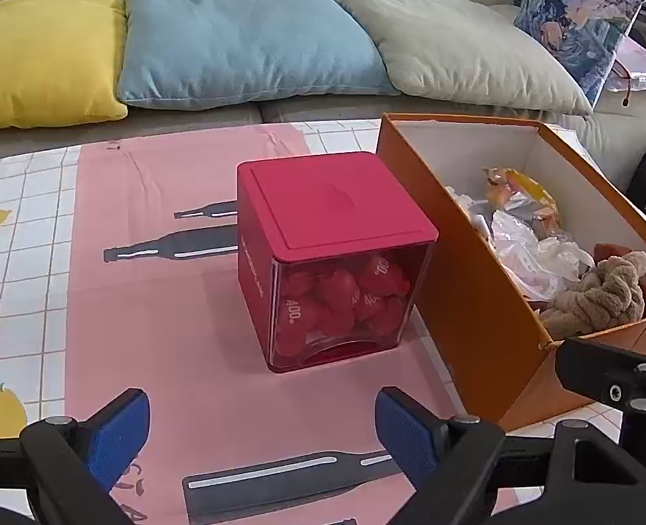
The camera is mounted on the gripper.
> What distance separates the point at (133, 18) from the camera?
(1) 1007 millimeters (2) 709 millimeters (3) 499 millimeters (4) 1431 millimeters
(2)
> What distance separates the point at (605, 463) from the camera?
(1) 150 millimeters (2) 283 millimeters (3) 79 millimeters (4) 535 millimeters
(3)
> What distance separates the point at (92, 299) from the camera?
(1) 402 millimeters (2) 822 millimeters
(1)
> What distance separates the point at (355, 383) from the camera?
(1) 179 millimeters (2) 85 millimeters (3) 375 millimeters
(3)
